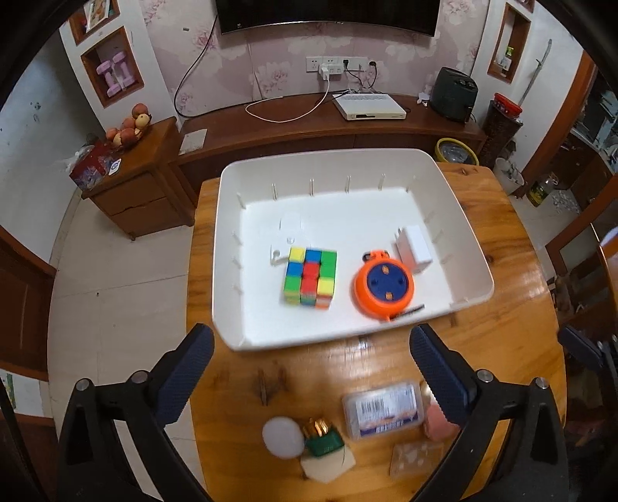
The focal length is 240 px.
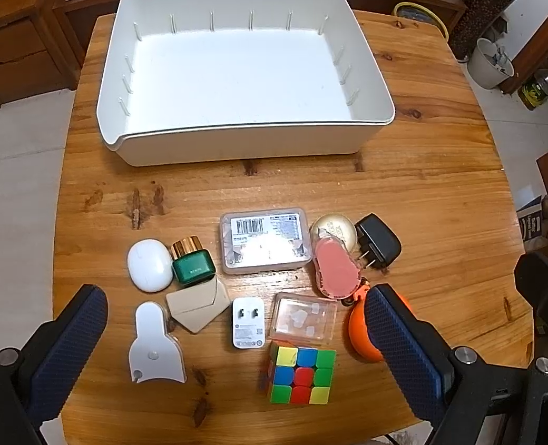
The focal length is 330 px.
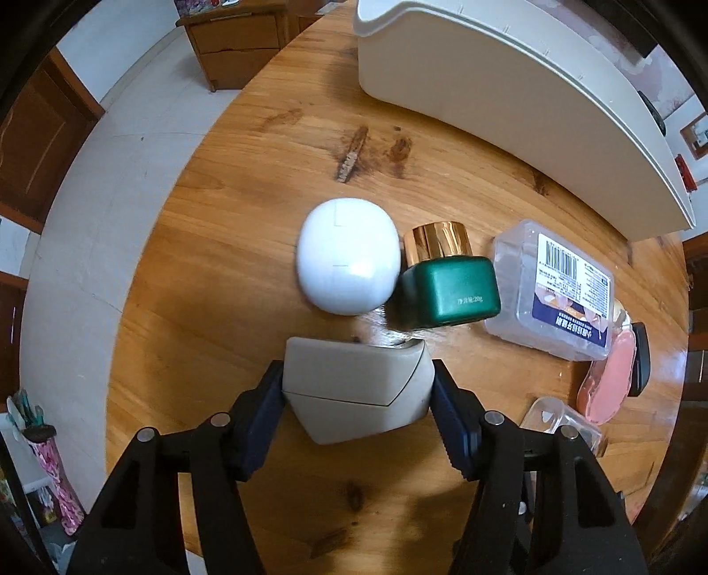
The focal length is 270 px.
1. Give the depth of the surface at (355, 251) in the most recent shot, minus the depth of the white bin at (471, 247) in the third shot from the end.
-5.5 inches
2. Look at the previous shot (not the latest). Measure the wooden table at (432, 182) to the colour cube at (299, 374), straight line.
11.5 inches
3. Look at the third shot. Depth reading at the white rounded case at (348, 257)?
4.1 inches
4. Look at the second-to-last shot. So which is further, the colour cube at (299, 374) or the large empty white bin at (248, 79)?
the large empty white bin
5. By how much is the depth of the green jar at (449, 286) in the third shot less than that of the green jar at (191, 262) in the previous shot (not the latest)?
7.2 inches
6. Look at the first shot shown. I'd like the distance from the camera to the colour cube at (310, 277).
9.9 inches
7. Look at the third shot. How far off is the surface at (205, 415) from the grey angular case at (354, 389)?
3.2 inches
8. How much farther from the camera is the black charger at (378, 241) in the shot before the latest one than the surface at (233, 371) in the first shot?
3.0 inches
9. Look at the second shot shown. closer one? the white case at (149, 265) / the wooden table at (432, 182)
the white case
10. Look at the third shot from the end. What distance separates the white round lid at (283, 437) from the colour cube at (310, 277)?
7.1 inches
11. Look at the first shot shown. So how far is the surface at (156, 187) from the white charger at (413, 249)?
39.8 inches
